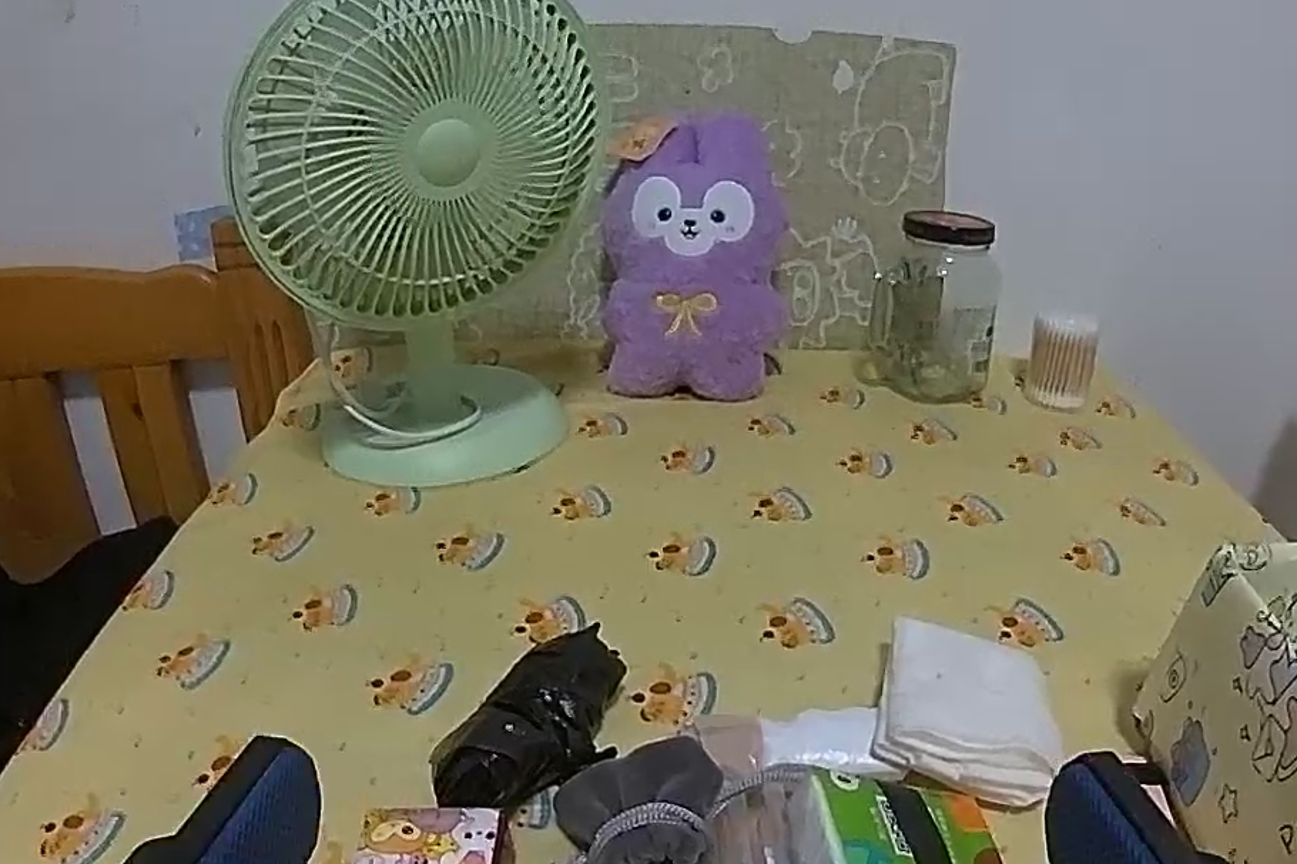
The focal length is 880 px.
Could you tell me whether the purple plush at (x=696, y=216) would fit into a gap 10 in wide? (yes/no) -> Yes
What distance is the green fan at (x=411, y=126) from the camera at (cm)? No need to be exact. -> It's 39 cm away.
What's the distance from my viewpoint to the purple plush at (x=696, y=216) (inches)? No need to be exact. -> Maybe 25 in.
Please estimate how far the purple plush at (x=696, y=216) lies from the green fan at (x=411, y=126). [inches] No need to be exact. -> Close to 11 in.
